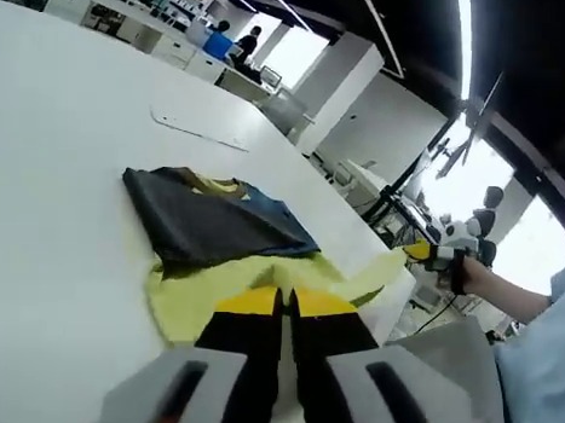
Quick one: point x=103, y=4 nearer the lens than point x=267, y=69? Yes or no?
Yes.
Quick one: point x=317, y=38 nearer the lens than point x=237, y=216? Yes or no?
No.
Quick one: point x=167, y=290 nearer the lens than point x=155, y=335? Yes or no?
No.
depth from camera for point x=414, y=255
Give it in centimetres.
39.5 centimeters.
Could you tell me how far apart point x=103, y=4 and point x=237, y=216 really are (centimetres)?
225.0 centimeters.
